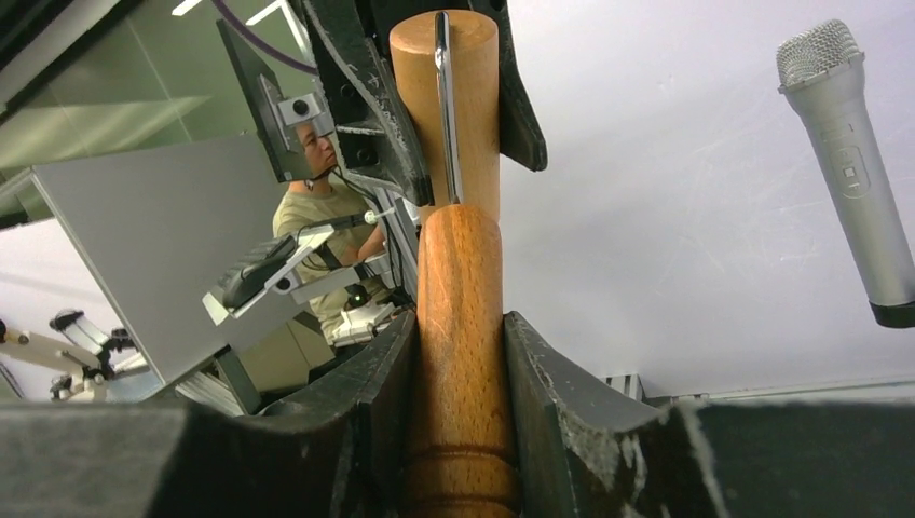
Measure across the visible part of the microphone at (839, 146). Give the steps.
True span ≈ 23.0 cm
Opposite edges: (811, 29), (882, 325)
Span in pixels = √((882 - 811)² + (325 - 29)²) = 304 px
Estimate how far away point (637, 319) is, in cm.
70.1
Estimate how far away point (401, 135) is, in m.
0.174
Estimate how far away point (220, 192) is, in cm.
236.4
